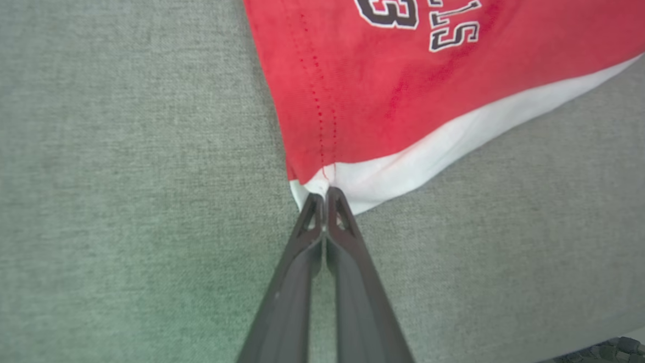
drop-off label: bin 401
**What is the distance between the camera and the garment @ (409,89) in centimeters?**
11.5

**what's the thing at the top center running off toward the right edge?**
It's a red garment with a white edge and printed characters, probably a sports jersey.

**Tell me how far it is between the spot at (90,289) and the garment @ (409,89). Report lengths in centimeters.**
14.2

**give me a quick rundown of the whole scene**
A red piece of clothing with a white underside or lining and dark, white-outlined lettering lies on a grey-green fabric-like surface. A dark two-fingered gripper reaches in from the bottom, with its tips at the cloth's nearest corner. A bit of dark textured material shows in the bottom right corner.

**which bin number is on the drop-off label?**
bin 401

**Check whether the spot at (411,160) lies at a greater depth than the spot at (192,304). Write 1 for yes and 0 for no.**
1

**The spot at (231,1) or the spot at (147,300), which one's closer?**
spot at (147,300)

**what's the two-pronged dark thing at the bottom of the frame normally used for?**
It's a gripper, used for grasping and moving things.

